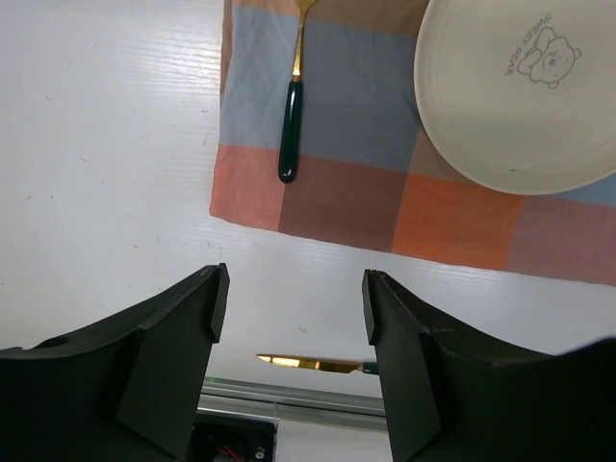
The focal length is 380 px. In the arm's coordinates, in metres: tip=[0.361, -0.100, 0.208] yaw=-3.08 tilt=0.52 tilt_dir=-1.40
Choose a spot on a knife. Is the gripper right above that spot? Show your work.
Knife: pixel (343, 366)
Spot straight below the gripper: (315, 174)
Offset right in the image ~ 0.033 m
Offset up in the image ~ -0.214 m
Image right, in the arm's axes = (cos(yaw), sin(yaw)) = (cos(-3.08), sin(-3.08)) = (-0.998, -0.062)
Image up, in the arm's axes = (-sin(yaw), cos(yaw)) = (0.062, -0.998)
Move = offset right * image right + offset up * image up = 0.033 * (-0.998, -0.062) + (-0.214) * (0.062, -0.998) = (-0.046, 0.212) m
Target = tip + move = (0.361, -0.100) + (-0.046, 0.212) = (0.315, 0.112) m
Distance to move = sqrt((-0.046)**2 + 0.212**2) = 0.217 m
Lined up (within 0.02 m)? 0.217 >= 0.02, so no
